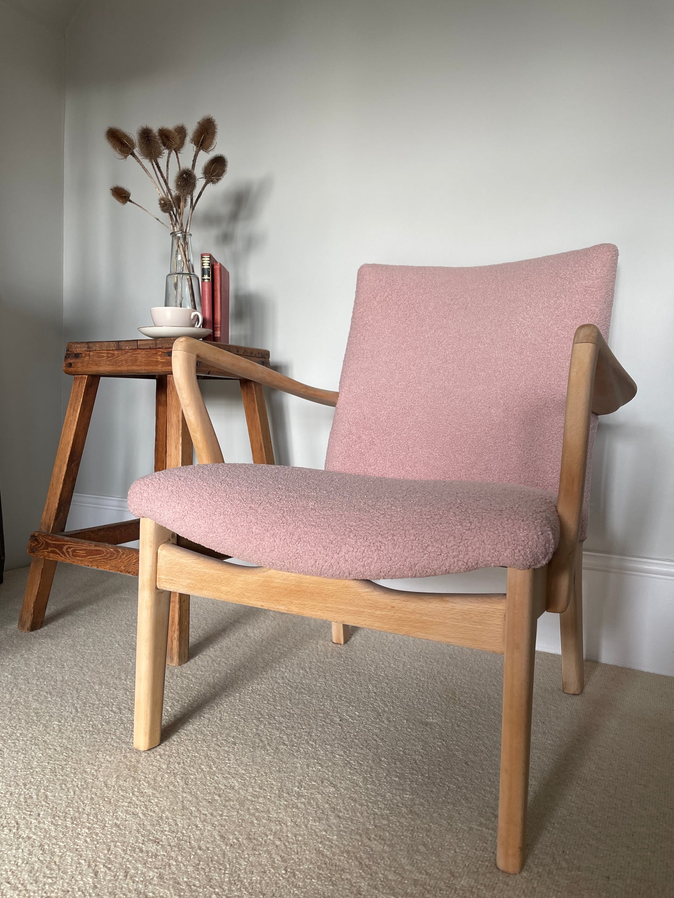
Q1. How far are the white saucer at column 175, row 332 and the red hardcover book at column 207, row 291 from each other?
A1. I get 0.20 m.

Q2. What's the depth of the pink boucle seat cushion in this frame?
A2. About 1.12 m from the camera.

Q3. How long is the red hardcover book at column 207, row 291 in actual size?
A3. close to 0.19 m

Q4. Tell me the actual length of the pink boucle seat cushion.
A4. I'd put the pink boucle seat cushion at 0.54 m.

